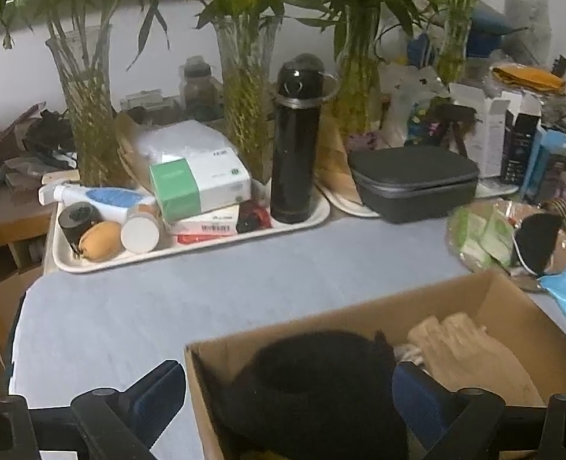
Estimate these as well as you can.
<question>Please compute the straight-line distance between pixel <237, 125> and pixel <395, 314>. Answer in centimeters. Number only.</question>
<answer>48.4</answer>
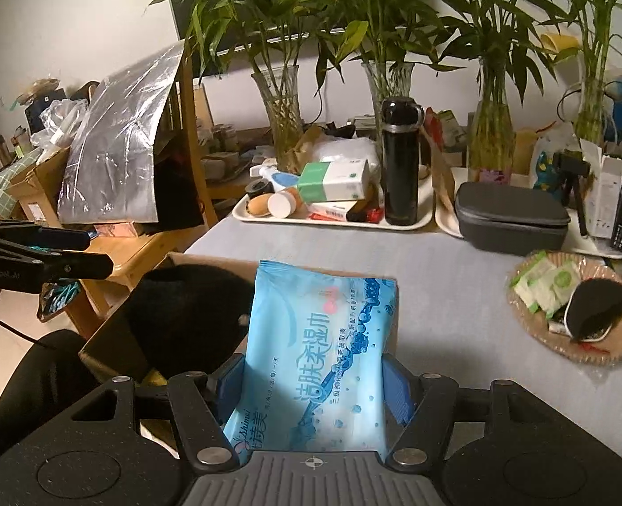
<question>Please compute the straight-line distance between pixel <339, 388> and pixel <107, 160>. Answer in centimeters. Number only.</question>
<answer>94.2</answer>
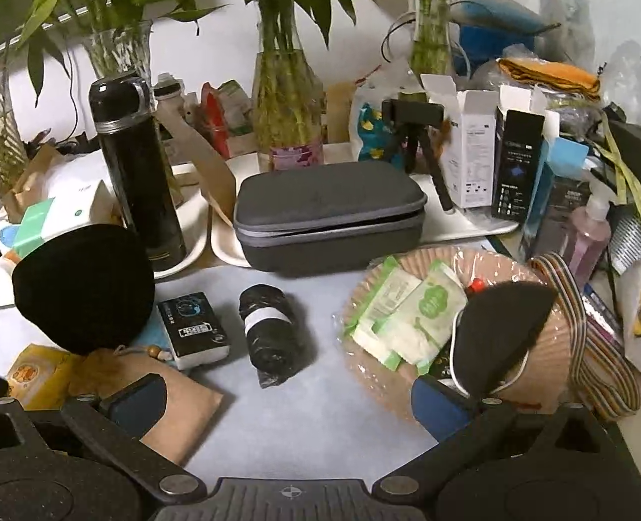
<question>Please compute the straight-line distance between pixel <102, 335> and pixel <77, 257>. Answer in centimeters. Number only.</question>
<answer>7.7</answer>
